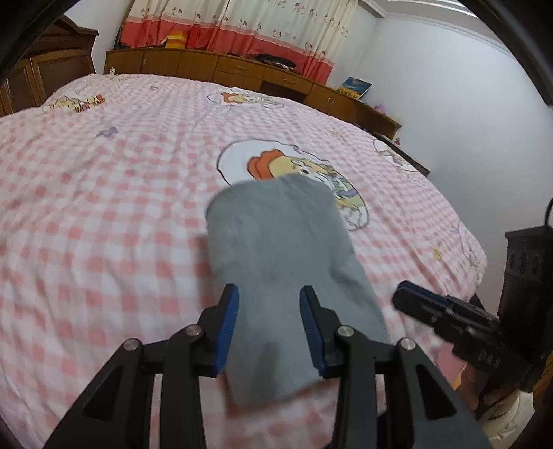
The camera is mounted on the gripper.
Need depth of the spot at pixel (174,248) from the camera. Roughly 0.197 m.
Does this frame include the bed cover? (yes/no) Yes.
